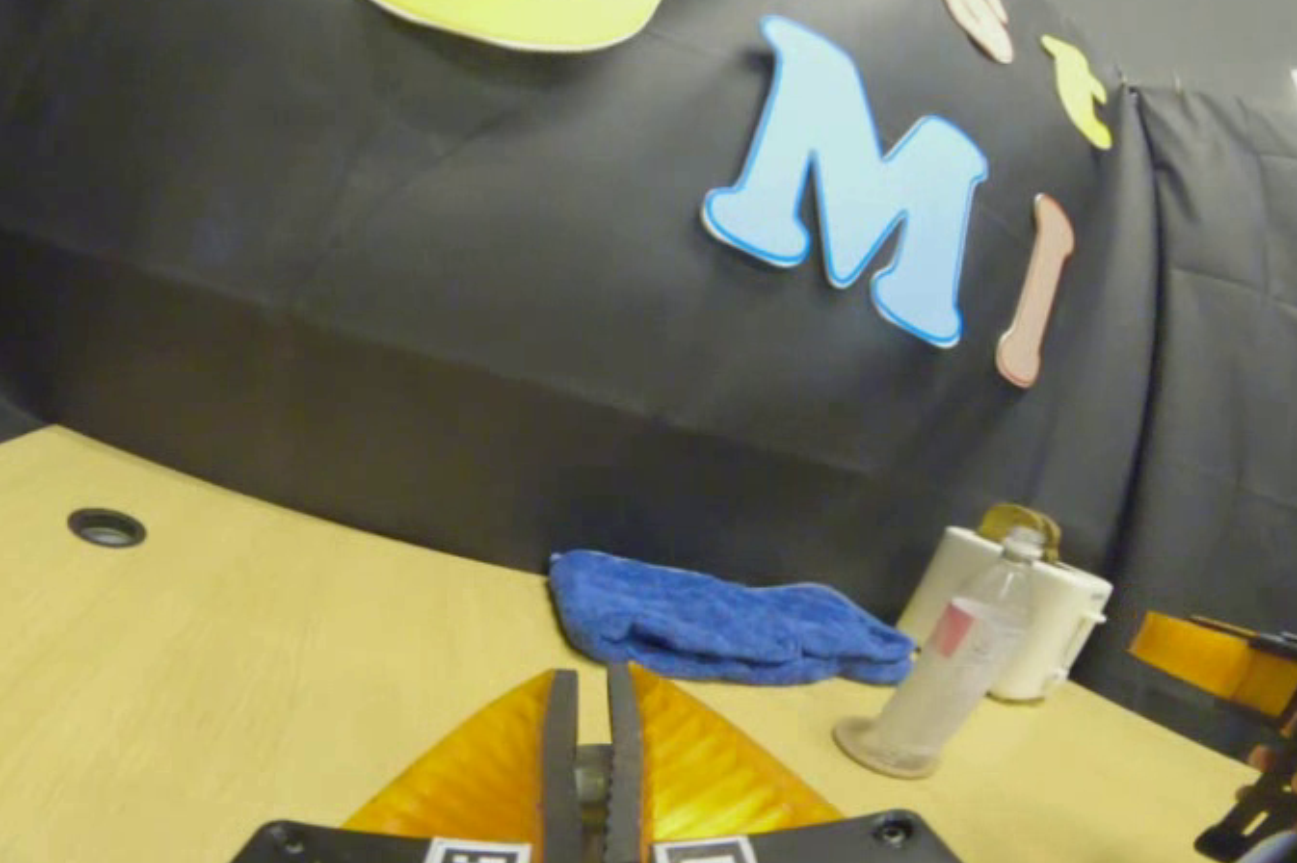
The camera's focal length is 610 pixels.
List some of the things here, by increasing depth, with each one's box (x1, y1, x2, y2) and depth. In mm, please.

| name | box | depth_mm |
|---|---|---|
| clear plastic bottle | [834, 528, 1043, 778] | 313 |
| blue towel | [547, 551, 913, 686] | 442 |
| blue letter M | [701, 15, 987, 347] | 560 |

